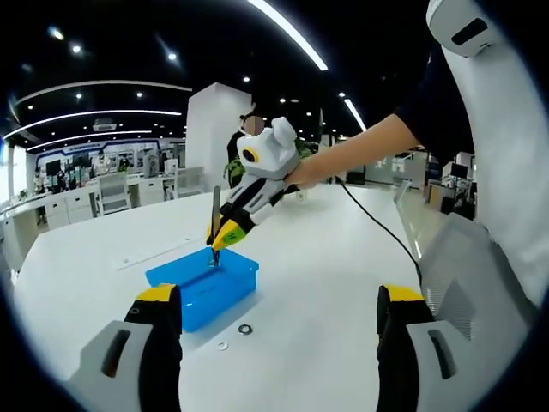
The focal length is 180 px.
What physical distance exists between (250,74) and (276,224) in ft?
11.265

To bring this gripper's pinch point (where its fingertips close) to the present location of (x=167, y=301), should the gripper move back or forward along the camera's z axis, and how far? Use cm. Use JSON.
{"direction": "back", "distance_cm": 4.3}

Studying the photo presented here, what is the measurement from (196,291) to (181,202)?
0.798 meters

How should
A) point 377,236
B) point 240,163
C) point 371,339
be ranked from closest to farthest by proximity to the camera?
point 371,339 < point 377,236 < point 240,163

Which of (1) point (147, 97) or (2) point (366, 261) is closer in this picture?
(2) point (366, 261)

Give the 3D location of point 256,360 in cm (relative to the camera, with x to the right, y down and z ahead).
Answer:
(-2.7, 18.3, 15.8)

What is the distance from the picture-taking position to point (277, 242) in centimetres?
49.5

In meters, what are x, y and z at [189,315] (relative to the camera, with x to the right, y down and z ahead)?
(-0.113, 0.137, 0.181)

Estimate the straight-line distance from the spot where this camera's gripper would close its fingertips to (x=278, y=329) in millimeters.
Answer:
148

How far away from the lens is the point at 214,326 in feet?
0.674

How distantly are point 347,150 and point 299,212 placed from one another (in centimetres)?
54.5

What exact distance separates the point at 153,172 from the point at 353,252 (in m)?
3.463

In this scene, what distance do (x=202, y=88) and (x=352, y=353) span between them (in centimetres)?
423.0

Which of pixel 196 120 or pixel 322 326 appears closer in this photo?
pixel 322 326

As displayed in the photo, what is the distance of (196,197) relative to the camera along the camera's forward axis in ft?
3.471

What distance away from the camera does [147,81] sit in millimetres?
2163

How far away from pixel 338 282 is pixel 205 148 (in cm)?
327.3

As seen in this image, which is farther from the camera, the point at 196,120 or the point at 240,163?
the point at 196,120

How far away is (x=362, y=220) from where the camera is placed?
70.0 centimetres

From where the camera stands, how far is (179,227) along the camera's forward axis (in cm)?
55.9

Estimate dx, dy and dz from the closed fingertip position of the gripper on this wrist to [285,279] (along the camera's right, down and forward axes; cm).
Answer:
(1.0, 8.1, 21.7)

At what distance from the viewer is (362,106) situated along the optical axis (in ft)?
12.780

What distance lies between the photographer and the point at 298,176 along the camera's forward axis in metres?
0.273

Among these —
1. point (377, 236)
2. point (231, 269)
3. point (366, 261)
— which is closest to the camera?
point (231, 269)

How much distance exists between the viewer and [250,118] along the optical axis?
165.7 cm

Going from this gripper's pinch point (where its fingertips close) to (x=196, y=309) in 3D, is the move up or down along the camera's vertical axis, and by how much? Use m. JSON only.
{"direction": "down", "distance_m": 0.074}

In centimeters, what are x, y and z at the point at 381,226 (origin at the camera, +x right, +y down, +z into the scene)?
(40.3, 7.4, 62.8)
